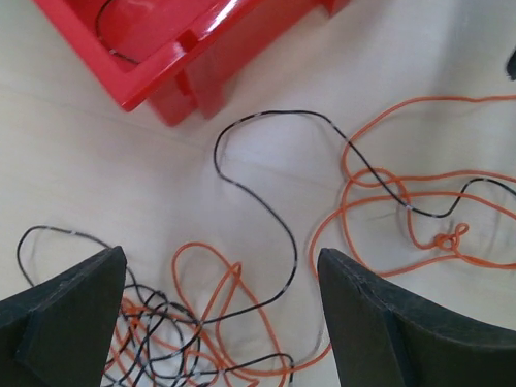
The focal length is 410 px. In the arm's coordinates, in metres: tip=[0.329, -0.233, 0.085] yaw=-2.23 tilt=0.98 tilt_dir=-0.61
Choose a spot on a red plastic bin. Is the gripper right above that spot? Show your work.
Red plastic bin: pixel (193, 25)
Spot straight below the gripper: (236, 252)
Error right in the picture ≈ -0.009 m
Error up in the picture ≈ 0.084 m
Picture right, in the arm's axes = (cos(yaw), sin(yaw)) = (cos(-2.23), sin(-2.23)) = (-0.612, -0.790)
Picture up, in the arm's axes = (-sin(yaw), cos(yaw)) = (0.790, -0.612)
Move = error right * picture right + error up * picture up = -0.009 * (-0.612, -0.790) + 0.084 * (0.790, -0.612) = (0.072, -0.044) m
Goal = tip + move = (0.329, -0.233) + (0.072, -0.044) = (0.401, -0.277) m
Distance to move = sqrt(0.072^2 + (-0.044)^2) = 0.084 m
Lined up (within 0.02 m)? 0.084 >= 0.02, so no
